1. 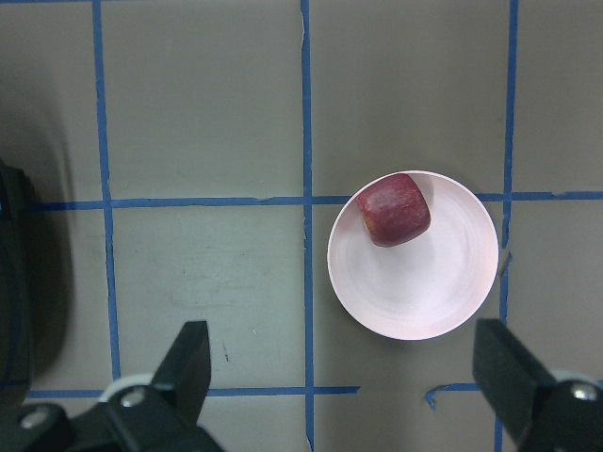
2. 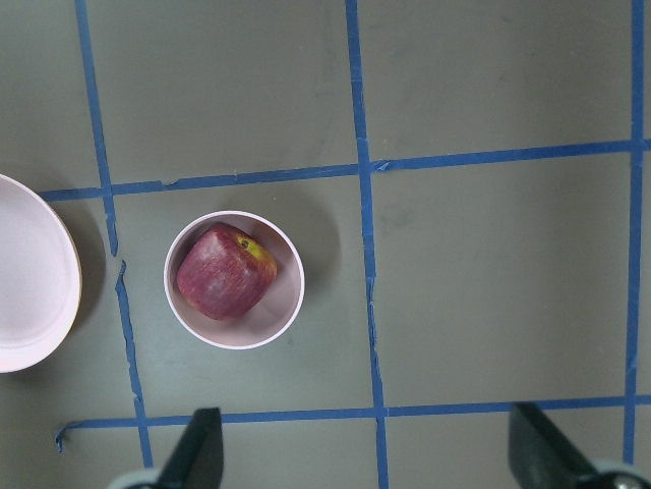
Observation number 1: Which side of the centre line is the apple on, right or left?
right

